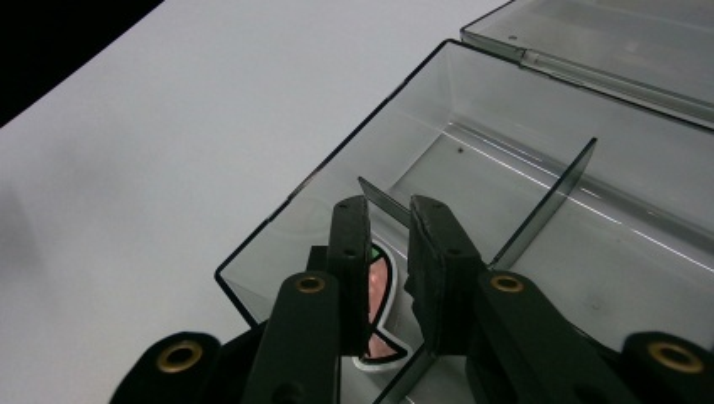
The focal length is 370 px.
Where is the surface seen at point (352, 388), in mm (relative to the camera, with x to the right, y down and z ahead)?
(-1, 65, 127)

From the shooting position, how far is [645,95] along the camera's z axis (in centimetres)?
10.6

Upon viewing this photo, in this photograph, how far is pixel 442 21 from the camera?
0.215m

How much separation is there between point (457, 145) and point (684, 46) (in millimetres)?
105

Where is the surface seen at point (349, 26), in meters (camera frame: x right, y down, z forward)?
(-0.005, -0.116, 0.241)

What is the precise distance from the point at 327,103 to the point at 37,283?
0.197 metres

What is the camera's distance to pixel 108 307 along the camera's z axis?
0.185 m

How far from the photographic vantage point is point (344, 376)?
12.6 centimetres

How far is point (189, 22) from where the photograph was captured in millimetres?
314

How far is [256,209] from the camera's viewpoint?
0.614ft

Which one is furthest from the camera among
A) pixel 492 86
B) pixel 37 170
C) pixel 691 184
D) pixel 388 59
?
pixel 37 170

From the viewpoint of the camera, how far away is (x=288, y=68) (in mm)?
238

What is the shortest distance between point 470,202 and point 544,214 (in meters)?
0.031

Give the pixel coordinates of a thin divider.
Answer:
(538, 202)

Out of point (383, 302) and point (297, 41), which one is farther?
point (297, 41)

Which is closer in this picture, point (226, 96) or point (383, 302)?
point (383, 302)

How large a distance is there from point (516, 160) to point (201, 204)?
161mm

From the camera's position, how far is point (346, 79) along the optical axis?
0.708ft
